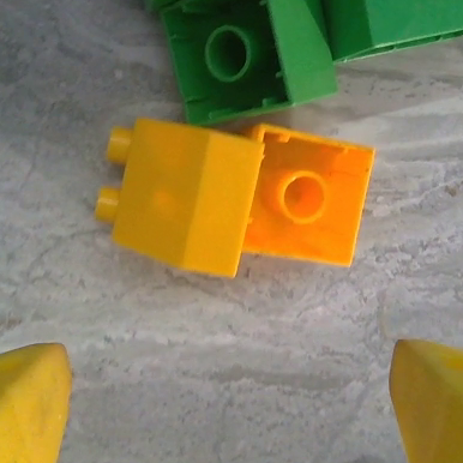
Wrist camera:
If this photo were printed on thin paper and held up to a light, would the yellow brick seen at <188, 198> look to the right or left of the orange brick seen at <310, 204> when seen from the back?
right
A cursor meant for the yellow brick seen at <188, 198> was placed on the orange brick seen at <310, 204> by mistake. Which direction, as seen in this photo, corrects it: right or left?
left
